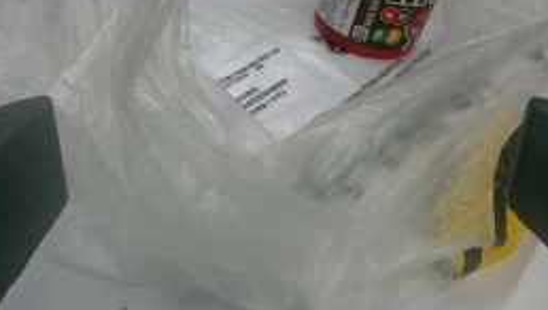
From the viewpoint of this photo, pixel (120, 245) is 15.4 cm away.
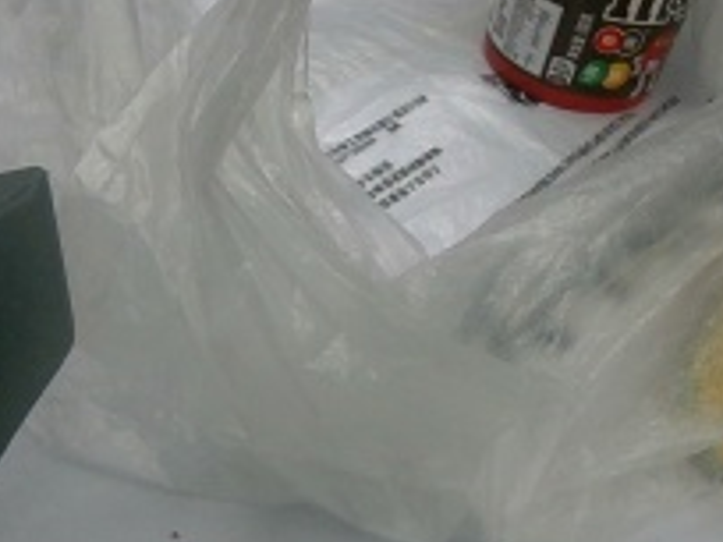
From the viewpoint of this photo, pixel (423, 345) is 13.2 cm away.
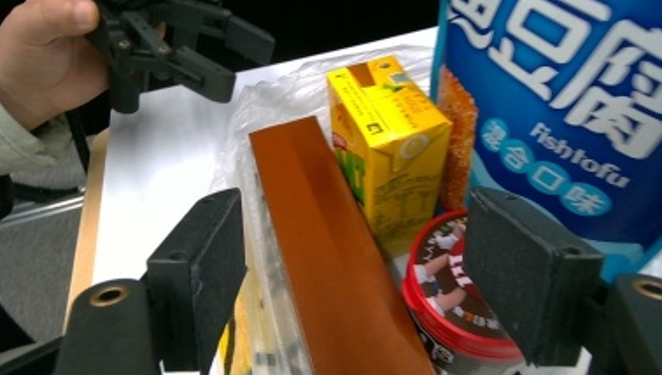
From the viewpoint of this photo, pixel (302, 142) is 24.7 cm away.
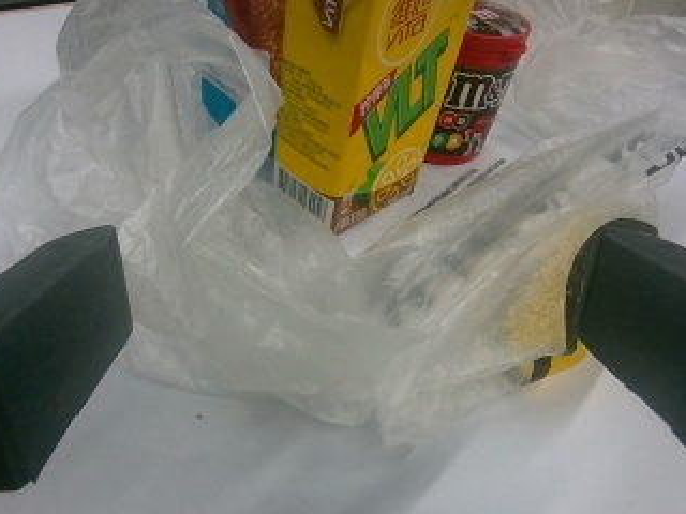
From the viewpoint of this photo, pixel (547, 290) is 16.8 cm away.
